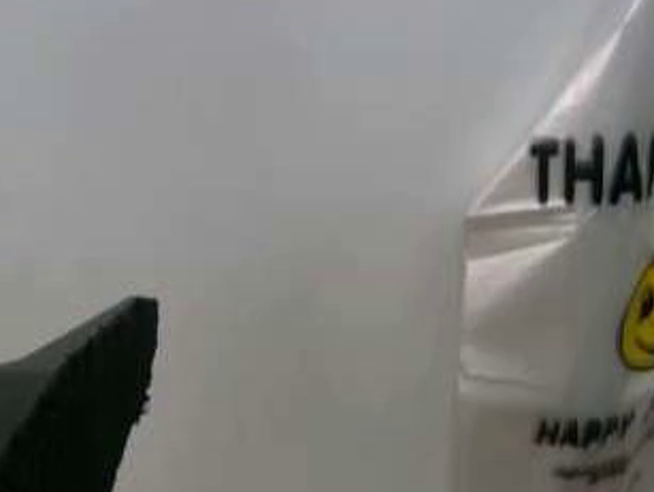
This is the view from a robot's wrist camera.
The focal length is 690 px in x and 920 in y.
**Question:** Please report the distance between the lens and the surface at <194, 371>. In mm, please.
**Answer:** 509 mm.

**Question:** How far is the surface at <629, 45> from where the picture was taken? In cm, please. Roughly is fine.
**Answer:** 44 cm.

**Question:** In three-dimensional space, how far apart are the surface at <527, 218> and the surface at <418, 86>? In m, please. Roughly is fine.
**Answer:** 0.10 m.

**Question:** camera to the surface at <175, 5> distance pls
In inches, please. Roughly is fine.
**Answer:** 18 in.

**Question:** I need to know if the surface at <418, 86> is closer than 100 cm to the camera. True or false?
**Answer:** True.

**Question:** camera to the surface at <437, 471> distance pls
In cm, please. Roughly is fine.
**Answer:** 52 cm.

